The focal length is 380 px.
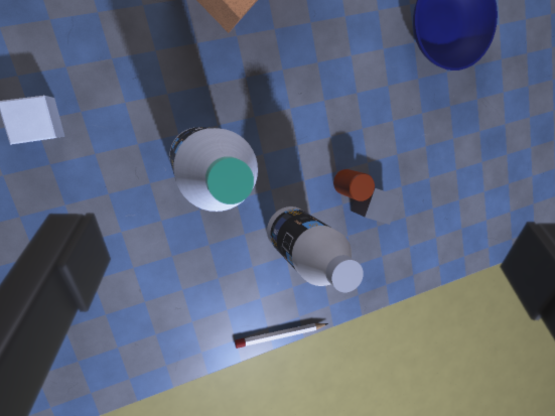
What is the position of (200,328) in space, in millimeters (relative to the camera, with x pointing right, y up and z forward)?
(-95, -149, 474)

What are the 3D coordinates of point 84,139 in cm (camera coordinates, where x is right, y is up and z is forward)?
(-20.1, 7.1, 39.2)

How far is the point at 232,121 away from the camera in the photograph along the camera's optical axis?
17.03 inches

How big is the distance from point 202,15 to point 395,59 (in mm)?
240

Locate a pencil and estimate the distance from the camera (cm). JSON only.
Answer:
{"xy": [277, 334], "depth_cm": 49.7}

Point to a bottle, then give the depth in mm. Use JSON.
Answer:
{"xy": [221, 174], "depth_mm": 240}

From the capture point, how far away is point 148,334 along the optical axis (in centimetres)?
45.6

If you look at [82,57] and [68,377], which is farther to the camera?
[68,377]

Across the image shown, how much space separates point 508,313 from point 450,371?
341mm

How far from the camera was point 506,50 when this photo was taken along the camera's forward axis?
52.1cm

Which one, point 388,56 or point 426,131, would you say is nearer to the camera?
point 388,56

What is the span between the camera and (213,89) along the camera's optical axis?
419mm

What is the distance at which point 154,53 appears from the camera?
1.294ft

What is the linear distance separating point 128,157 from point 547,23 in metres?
0.586

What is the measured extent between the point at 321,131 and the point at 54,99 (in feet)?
0.957

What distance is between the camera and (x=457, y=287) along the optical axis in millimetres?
1507

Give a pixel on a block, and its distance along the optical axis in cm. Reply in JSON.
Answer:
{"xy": [377, 206], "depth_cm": 46.9}

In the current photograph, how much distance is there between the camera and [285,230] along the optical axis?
1.368 ft

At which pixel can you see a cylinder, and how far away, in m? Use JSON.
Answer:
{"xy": [354, 184], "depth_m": 0.445}

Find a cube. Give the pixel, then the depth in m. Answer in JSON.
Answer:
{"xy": [30, 119], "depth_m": 0.341}

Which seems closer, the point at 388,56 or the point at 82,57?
the point at 82,57

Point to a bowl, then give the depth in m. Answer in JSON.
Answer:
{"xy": [455, 17], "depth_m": 0.484}

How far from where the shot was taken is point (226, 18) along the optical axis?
0.379m
